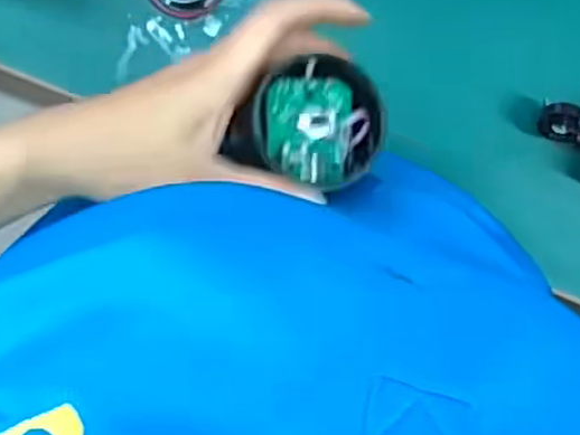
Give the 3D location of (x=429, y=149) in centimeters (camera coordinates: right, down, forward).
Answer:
(9.3, -4.7, 51.5)

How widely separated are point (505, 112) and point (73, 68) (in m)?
0.291

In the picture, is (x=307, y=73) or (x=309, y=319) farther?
(x=307, y=73)

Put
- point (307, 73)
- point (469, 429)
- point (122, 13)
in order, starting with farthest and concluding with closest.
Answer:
1. point (122, 13)
2. point (307, 73)
3. point (469, 429)

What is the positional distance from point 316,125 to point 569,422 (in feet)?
0.480

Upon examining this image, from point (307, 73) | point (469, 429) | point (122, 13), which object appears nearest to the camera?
point (469, 429)

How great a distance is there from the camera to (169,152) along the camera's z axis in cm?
30.3

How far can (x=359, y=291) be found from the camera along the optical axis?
216 millimetres

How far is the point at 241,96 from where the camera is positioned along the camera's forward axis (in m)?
0.308

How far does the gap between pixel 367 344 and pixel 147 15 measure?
1.157 feet

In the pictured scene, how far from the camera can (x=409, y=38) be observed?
504mm

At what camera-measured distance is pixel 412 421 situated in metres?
0.192

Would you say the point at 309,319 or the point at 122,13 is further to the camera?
the point at 122,13

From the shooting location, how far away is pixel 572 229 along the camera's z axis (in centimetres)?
53.8

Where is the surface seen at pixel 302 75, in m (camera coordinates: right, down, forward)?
(0.005, -0.060, 0.315)

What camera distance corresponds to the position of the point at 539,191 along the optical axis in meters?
0.526

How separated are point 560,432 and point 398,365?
1.83 inches

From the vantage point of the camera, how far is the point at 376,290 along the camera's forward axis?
0.716 feet

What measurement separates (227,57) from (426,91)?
0.784ft

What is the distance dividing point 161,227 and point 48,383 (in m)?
0.052

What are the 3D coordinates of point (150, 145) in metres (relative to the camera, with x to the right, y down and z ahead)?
(-0.056, -0.029, 0.303)

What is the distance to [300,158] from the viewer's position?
0.313m
